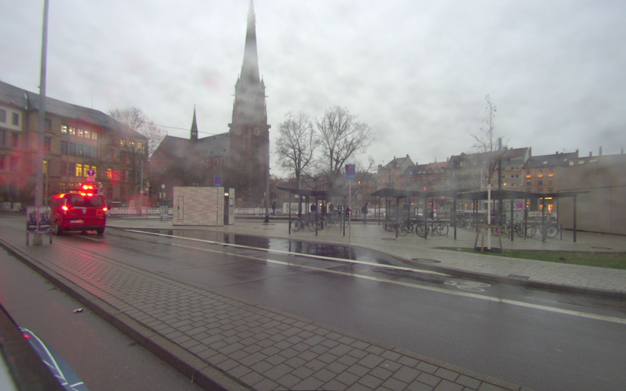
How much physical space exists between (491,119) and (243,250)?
1063cm

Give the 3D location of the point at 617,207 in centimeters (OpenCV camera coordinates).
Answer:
(1862, 79, 1956)

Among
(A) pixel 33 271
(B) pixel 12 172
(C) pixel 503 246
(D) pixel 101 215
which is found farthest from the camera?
(B) pixel 12 172

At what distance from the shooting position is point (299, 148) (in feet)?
209

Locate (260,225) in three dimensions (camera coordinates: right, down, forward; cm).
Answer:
(-377, 244, 2582)

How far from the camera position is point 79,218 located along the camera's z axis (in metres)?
15.2

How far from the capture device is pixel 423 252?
11514 mm

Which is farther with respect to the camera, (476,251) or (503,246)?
(503,246)

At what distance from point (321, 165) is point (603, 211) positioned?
49674mm

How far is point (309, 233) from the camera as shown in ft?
63.4

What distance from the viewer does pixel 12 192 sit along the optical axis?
5632cm

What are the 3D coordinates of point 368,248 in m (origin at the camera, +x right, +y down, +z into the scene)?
(2.21, 1.93, 11.95)

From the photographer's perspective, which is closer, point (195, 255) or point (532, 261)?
point (532, 261)

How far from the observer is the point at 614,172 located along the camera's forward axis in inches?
782

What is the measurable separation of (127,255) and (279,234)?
381 inches

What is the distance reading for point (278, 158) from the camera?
62.0 metres

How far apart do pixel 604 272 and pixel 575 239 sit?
1208cm

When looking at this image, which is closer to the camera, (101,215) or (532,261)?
(532,261)

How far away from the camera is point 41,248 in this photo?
1033 centimetres

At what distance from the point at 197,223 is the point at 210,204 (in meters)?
1.58

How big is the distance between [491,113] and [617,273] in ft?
22.8

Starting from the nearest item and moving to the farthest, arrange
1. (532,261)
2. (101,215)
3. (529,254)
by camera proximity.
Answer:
(532,261)
(529,254)
(101,215)

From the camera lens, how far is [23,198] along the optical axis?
187 ft
